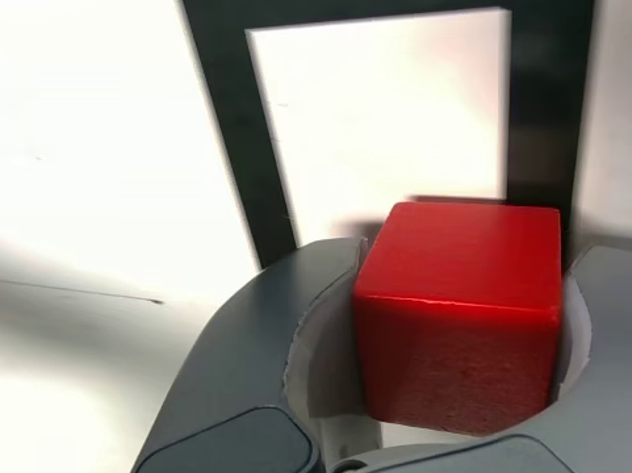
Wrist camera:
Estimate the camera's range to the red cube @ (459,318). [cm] About 9.8 centimetres.
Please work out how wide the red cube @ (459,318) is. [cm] About 3.9 centimetres.
